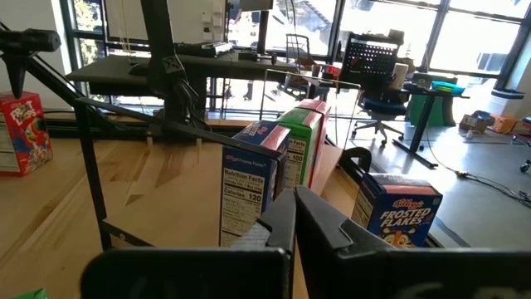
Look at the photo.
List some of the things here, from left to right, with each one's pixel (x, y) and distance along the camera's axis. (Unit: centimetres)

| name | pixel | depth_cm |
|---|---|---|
| cardboard box | [25, 145] | 42.7 |
| blue cereal box | [249, 178] | 22.1 |
| cardboard box | [303, 124] | 29.0 |
| cardboard box | [321, 107] | 36.5 |
| black office chair | [369, 61] | 225.0 |
| blue cereal box | [401, 210] | 27.6 |
| blue plastic tray | [451, 88] | 253.5 |
| cardboard box | [468, 122] | 377.2 |
| orange box | [502, 124] | 387.6 |

